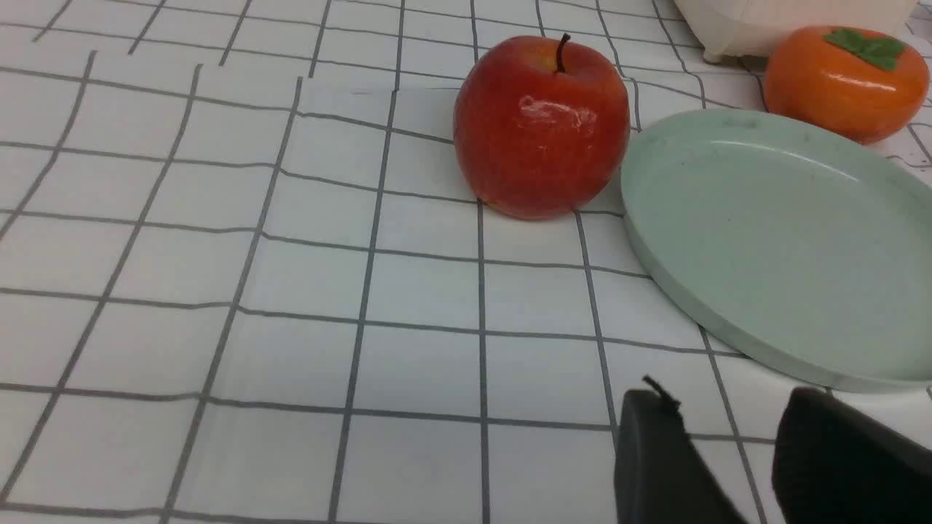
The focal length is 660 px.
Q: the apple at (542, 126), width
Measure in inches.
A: approx. 3.0 in
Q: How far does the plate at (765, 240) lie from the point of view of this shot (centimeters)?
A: approx. 31.5 cm
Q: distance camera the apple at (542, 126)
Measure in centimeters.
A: approx. 26.1 cm
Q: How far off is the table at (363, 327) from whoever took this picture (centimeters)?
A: approx. 24.9 cm
